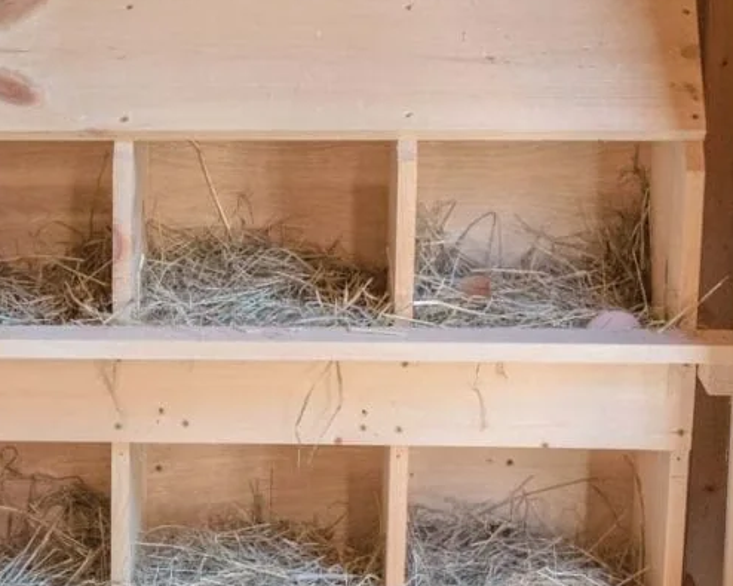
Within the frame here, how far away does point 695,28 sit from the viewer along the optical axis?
2.18 meters

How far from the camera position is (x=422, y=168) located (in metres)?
2.43

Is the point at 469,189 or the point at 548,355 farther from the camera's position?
the point at 469,189

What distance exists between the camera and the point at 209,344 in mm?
2038

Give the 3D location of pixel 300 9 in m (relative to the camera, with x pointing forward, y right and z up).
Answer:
(2.15, -0.12, 0.52)

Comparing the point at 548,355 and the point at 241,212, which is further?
the point at 241,212

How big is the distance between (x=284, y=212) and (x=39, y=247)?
0.52m

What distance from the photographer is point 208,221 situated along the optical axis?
2422 millimetres

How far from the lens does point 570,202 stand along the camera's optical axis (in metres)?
2.45

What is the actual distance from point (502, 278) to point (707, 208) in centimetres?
44

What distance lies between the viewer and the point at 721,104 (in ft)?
7.90

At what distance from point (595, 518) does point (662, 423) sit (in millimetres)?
444

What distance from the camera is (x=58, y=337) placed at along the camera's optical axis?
2.05 m

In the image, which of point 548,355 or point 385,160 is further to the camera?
point 385,160

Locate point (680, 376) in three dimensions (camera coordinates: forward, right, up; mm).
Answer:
(2139, 557, -149)

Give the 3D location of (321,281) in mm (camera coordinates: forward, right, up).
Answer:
(2341, -90, 24)

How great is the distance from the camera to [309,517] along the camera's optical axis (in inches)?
98.4

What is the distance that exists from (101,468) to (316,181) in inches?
30.0

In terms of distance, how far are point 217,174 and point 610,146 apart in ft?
2.64

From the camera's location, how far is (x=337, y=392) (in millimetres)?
2112

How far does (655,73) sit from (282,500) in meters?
1.14
